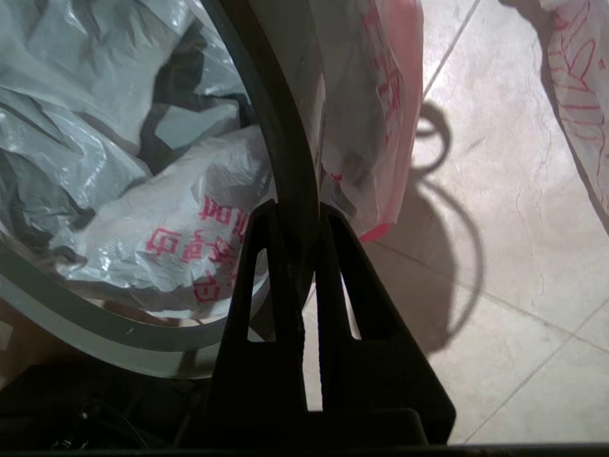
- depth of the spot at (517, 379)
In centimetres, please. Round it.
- approximately 57 centimetres
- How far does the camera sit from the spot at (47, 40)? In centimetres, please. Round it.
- approximately 24 centimetres
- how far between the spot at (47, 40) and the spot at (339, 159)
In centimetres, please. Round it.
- approximately 19 centimetres
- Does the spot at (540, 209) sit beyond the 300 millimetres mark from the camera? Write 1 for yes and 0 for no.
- 1
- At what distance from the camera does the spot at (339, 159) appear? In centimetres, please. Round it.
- approximately 21 centimetres
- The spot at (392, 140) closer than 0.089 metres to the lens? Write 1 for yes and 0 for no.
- 0
